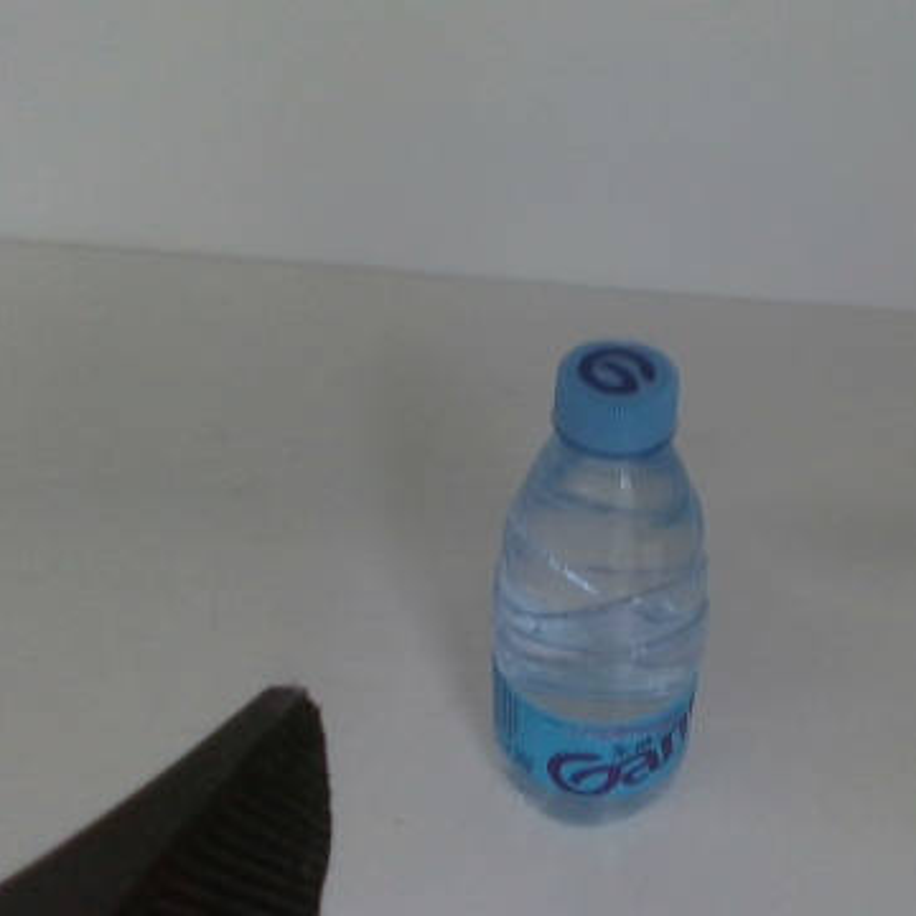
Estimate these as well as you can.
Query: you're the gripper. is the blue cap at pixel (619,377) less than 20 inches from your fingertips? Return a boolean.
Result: true
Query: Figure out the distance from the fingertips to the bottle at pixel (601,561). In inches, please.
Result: 7.2
